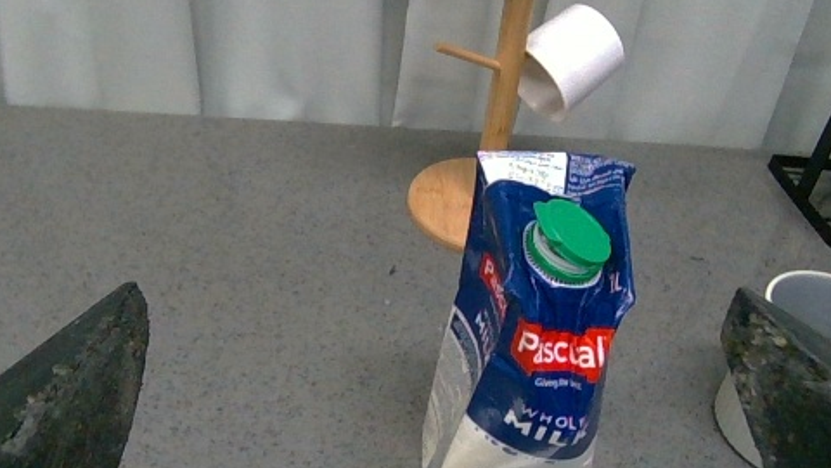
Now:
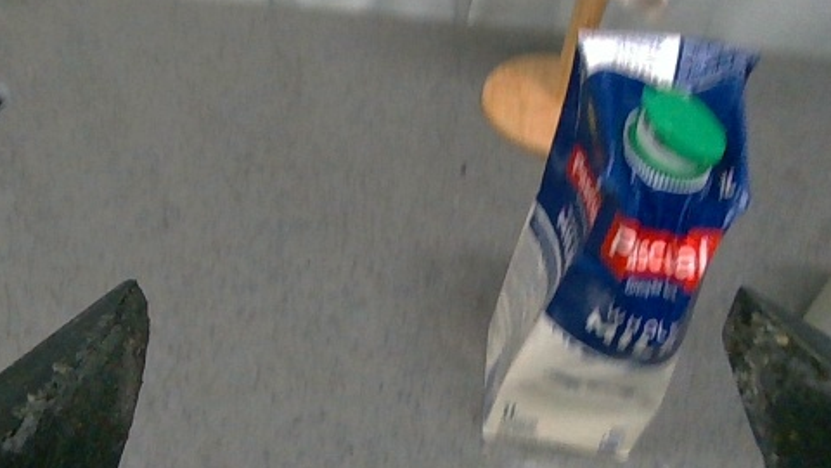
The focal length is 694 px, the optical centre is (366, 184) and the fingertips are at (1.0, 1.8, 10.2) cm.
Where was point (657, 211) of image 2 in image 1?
[556, 312]
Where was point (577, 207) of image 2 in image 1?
[490, 308]
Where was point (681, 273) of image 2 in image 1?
[582, 370]
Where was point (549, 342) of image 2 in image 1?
[474, 441]
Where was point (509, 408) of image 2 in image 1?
out of view
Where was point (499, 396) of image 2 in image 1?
out of view
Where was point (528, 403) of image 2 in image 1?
out of view
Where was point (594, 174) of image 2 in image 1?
[500, 279]
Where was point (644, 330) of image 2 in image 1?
[556, 427]
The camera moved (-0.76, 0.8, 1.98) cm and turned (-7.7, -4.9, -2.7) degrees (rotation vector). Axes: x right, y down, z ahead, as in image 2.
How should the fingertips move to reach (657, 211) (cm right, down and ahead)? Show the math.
Same point in image 1: (556, 312)
Lens distortion: small
With the camera's turn undone = (556, 312) rotated by (7.7, 4.9, 2.7) degrees = (614, 230)
Disparity in x = 614 − 657 = -43 px
Pixels from centre = 614 − 366 = 248 px
Depth = (focal length × move right − pixels from centre × move ahead) / disparity = (694 × (-0.76) − 248 × 1.98) / (-43) = (-527.44 − 491.04) / (-43) = -1018.48 / (-43) = 23.7 cm
Right of the camera = (x − centre x) × depth / focal length = (657 − 366) × 23.7 / 694 = 9.9 cm
Down from the camera = (y − centre y) × depth / focal length = (211 − 184) × 23.7 / 694 = 0.9 cm
Offset = (right, down, depth) − fingertips = (9.9, 0.9, 23.7) − (1.0, 1.8, 10.2) = (8.9, -0.9, 13.5) cm
Would closing now pinch that exact spot? no
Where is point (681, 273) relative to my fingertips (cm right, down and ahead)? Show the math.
Same point in image 1: (582, 370)
Lens distortion: small
With the camera's turn undone = (582, 370) rotated by (7.7, 4.9, 2.7) degrees = (635, 288)
Disparity in x = 635 − 681 = -46 px
Pixels from centre = 635 − 366 = 269 px
Depth = (focal length × move right − pixels from centre × move ahead) / disparity = (694 × (-0.76) − 269 × 1.98) / (-46) = (-527.44 − 532.62) / (-46) = -1060.06 / (-46) = 23.0 cm
Right of the camera = (x − centre x) × depth / focal length = (681 − 366) × 23.0 / 694 = 10.4 cm
Down from the camera = (y − centre y) × depth / focal length = (273 − 184) × 23.0 / 694 = 2.9 cm
Offset = (right, down, depth) − fingertips = (10.4, 2.9, 23.0) − (1.0, 1.8, 10.2) = (9.4, 1.1, 12.8) cm
Would closing now pinch that exact spot? no
